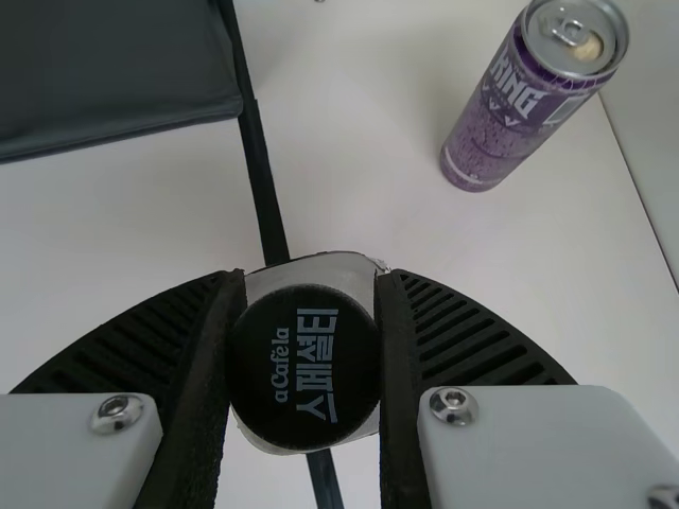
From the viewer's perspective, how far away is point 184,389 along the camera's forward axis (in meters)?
0.074

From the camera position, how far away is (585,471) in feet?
0.174

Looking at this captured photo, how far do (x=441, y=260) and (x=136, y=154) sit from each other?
10.53 inches

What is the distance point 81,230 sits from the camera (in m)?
0.330

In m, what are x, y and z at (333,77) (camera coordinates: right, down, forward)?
(-0.006, -0.156, 0.369)

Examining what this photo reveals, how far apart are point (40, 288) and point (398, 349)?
13.34 inches

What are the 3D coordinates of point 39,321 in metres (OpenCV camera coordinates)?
(-0.229, 0.052, 0.314)

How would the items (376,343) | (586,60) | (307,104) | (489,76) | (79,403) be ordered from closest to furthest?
(79,403) → (376,343) → (586,60) → (489,76) → (307,104)

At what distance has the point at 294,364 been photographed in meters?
0.094

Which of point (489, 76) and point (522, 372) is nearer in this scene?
point (522, 372)

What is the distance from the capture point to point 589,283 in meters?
0.335

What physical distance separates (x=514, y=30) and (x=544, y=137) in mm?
72

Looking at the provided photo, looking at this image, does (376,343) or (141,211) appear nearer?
(376,343)

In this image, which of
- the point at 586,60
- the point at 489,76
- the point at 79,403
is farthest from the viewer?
the point at 489,76

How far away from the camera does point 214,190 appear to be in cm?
34.2

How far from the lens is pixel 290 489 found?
0.293 m

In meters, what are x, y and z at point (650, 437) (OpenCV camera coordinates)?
(0.043, 0.025, 0.057)

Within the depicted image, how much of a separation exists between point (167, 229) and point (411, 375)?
0.301m

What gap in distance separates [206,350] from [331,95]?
32.3 centimetres

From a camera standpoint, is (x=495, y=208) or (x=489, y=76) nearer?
(x=489, y=76)

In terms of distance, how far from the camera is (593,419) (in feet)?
0.197

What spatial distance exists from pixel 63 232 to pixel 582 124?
1.478ft

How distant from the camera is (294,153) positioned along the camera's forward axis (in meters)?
0.351
